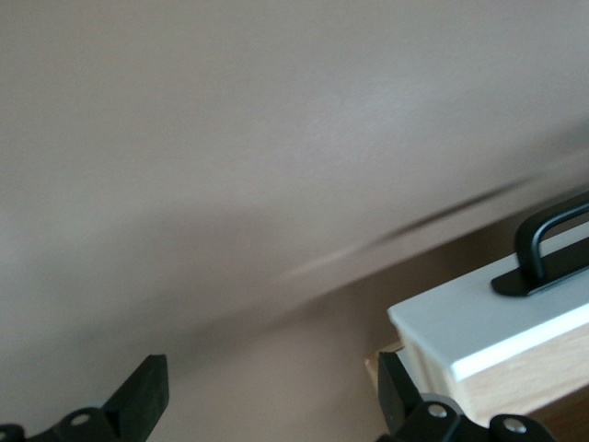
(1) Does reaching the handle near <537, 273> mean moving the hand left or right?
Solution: right
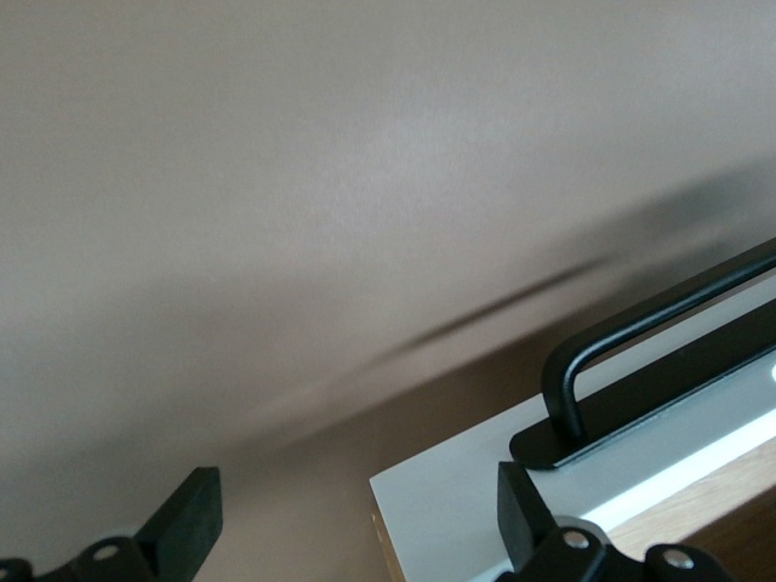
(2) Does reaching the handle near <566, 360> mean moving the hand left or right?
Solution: right
